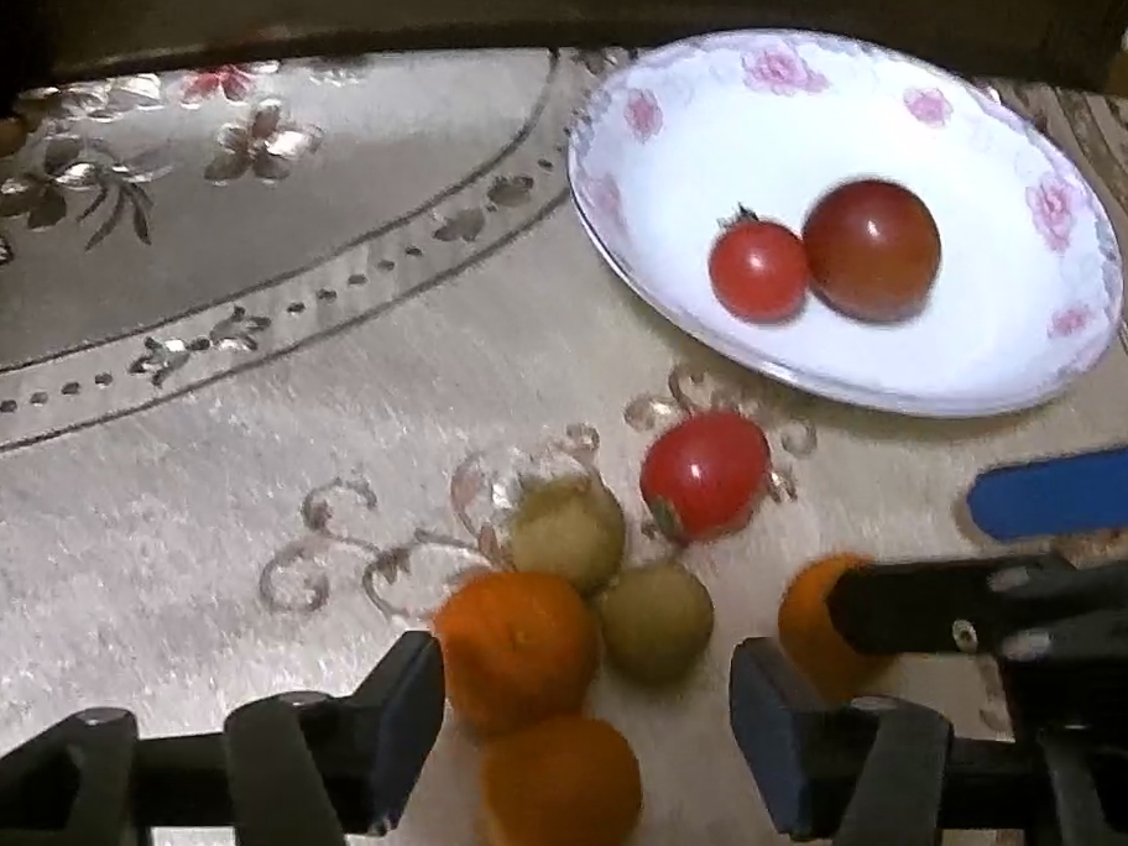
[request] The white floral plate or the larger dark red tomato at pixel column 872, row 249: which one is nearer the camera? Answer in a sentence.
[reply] The larger dark red tomato is in front.
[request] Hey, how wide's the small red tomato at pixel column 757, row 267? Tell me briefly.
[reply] About 1 in, judging by the image.
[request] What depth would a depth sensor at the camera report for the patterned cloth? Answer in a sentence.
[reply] The depth is 9 in.
